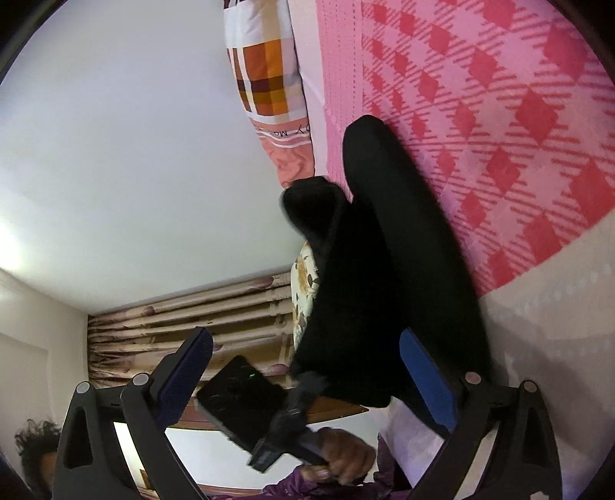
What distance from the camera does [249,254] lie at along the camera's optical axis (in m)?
1.22

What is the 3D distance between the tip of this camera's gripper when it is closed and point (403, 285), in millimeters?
60

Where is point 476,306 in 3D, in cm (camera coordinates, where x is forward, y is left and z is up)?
(8.4, -7.5, -2.0)

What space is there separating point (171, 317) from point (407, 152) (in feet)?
5.34

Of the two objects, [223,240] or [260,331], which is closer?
[223,240]

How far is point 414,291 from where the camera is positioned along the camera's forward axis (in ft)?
0.40

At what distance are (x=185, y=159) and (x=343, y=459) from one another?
0.82m

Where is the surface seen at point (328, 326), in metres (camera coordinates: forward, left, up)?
(0.133, -0.013, -0.038)

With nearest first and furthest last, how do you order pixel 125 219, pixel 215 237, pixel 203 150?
1. pixel 203 150
2. pixel 125 219
3. pixel 215 237

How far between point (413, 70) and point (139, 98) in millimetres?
679

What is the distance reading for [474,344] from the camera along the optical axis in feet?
0.27

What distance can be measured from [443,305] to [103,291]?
1.83 meters

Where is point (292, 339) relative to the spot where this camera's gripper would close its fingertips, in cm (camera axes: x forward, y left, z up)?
(121.7, 8.2, -42.7)

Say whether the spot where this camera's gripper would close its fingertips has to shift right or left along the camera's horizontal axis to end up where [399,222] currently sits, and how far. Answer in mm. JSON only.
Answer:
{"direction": "right", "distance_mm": 48}

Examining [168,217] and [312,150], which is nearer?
[312,150]

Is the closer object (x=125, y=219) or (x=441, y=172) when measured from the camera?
(x=441, y=172)

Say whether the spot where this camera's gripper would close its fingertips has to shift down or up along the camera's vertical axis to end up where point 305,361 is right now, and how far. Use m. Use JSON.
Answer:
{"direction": "down", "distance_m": 0.024}

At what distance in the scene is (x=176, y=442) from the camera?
3.638 ft

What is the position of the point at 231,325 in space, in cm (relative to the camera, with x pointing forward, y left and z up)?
(134.4, 45.3, -38.8)

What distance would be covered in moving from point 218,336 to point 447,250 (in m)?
1.42

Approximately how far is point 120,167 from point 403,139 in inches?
33.03

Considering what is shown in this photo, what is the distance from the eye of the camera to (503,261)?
0.211ft

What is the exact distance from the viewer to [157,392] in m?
0.06

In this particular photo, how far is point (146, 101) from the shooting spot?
16.27 inches

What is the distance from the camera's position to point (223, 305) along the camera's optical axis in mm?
1373

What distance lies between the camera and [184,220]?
882 mm

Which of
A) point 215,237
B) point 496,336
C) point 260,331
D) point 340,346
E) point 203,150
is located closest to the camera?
point 496,336
